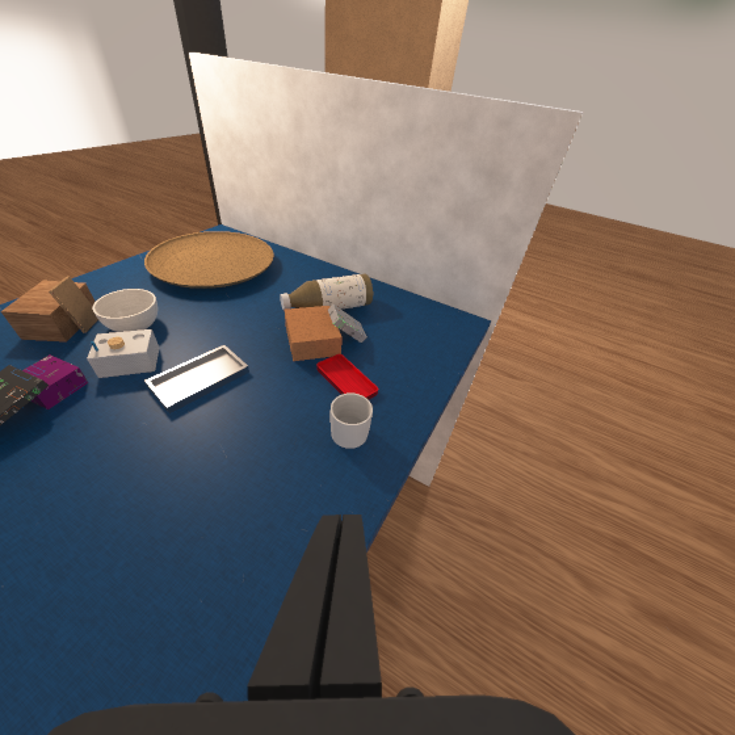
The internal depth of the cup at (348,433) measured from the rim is 4.6 cm.
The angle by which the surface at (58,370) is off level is 1°.
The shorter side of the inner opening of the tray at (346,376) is 4.8 cm.
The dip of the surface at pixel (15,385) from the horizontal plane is 10°.
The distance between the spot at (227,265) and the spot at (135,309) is 23.2 cm.
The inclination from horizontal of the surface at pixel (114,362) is 89°.
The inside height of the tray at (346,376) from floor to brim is 0.8 cm.
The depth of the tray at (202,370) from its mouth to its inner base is 0.9 cm.
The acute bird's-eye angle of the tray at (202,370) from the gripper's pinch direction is 46°.
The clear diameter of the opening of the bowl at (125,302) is 8.9 cm.
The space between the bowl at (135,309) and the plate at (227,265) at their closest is 6.8 cm.
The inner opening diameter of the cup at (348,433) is 5.2 cm.
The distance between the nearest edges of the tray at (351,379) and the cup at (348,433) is 2.4 cm.
